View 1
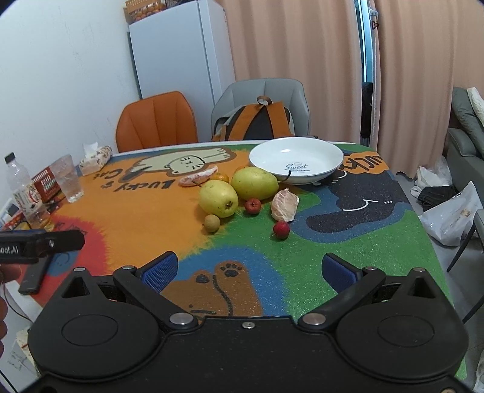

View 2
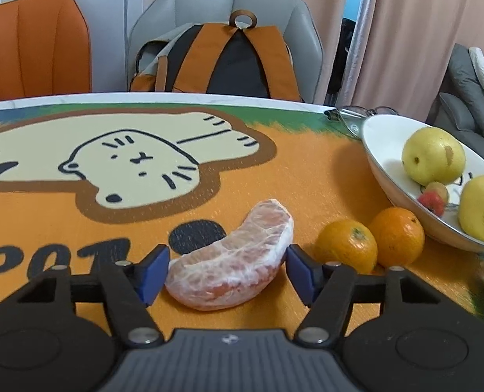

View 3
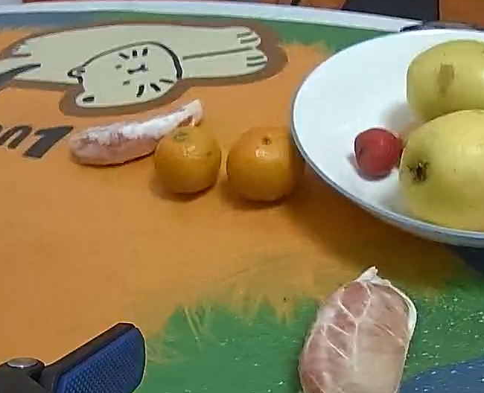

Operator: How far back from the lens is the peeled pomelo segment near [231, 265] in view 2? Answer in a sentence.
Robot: It's roughly 133 millimetres from the lens.
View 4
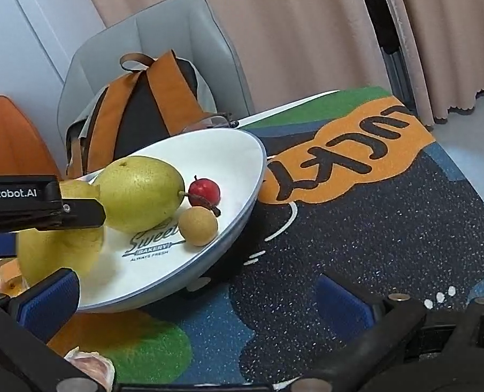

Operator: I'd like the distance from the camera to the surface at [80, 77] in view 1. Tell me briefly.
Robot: Around 756 millimetres.
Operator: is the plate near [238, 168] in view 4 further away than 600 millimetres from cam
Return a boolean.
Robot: False
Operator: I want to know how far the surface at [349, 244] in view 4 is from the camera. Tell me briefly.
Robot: Somewhere near 228 millimetres.
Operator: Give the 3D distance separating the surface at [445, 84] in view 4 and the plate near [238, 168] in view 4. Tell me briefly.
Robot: 1508 millimetres
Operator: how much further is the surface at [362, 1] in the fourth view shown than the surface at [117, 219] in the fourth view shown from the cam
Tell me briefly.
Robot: Around 1040 millimetres deeper.
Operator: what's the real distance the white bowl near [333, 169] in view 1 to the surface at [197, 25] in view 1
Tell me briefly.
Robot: Looks like 1146 millimetres.
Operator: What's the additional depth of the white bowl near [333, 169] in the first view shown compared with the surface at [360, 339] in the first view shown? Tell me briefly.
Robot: Estimated 351 millimetres.
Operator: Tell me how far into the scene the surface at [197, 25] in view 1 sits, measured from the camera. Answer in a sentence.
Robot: It's 946 millimetres away.
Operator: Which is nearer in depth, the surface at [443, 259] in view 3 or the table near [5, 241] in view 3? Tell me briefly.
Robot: the surface at [443, 259] in view 3
